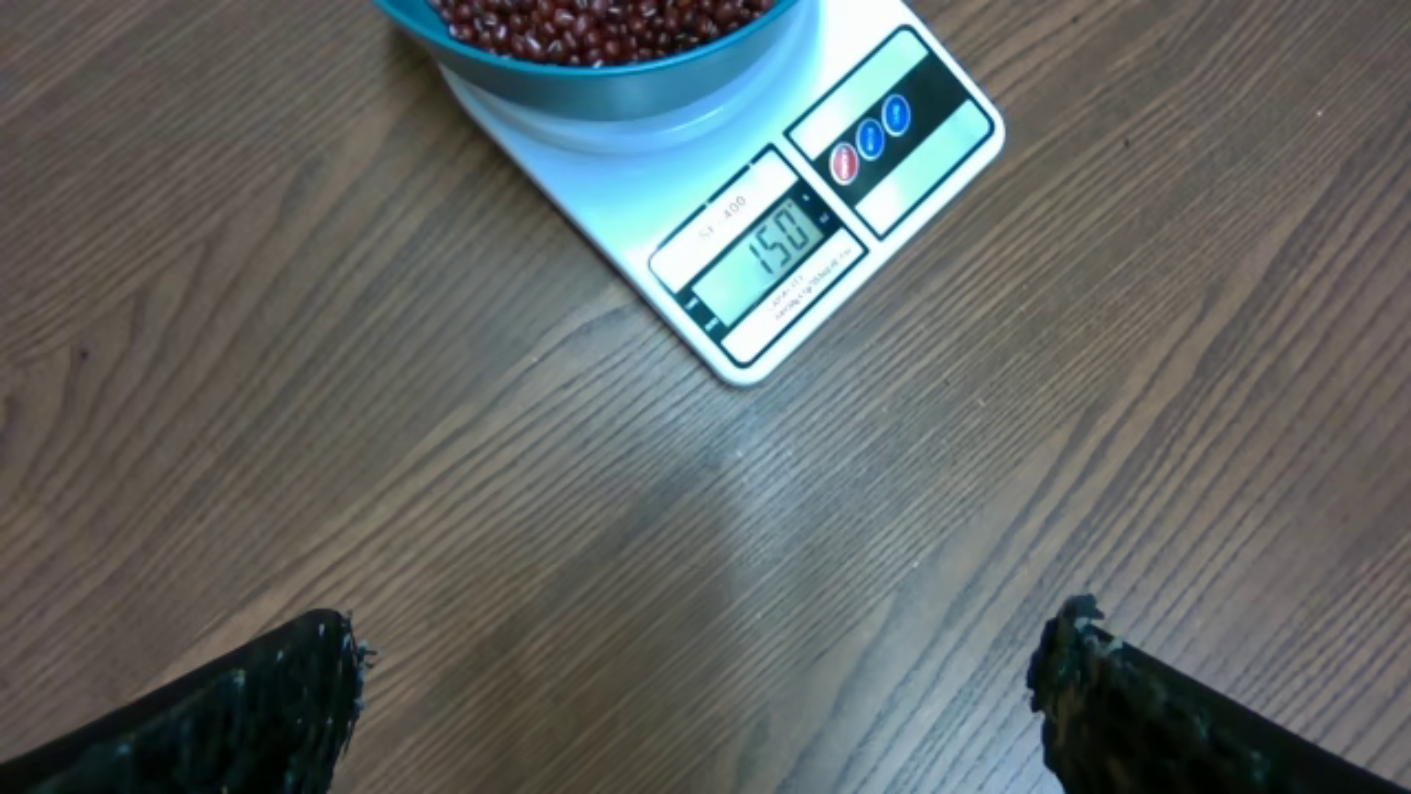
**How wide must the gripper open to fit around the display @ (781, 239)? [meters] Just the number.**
0.021

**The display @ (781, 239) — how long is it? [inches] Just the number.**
2.0

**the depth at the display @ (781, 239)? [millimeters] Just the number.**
269

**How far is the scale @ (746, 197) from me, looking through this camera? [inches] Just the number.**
10.5

